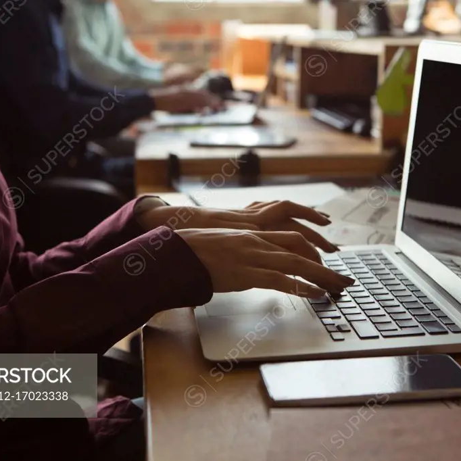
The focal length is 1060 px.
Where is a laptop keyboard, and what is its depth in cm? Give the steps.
Position in the image: (378, 301)
Opposite edges: (309, 298), (460, 328)
Size in the image = √((460 − 309)² + (328 − 298)²) = 154 px
Real size ≈ 12.0 cm
Distance from the camera = focal length × real size / size in the image = 1060 × 12.0 / 154 = 82.6 cm
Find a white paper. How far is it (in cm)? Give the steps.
Position in the image: (266, 195)
Opposite edges: (192, 198), (343, 191)
Size in the image = √((343 − 192)² + (198 − 191)²) = 151 px
Real size ≈ 16.7 cm
Distance from the camera = focal length × real size / size in the image = 1060 × 16.7 / 151 = 117.2 cm
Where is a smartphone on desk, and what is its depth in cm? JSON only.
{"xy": [366, 380], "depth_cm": 72.7}
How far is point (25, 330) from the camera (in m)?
0.758
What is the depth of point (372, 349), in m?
0.766
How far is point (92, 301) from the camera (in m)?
0.767
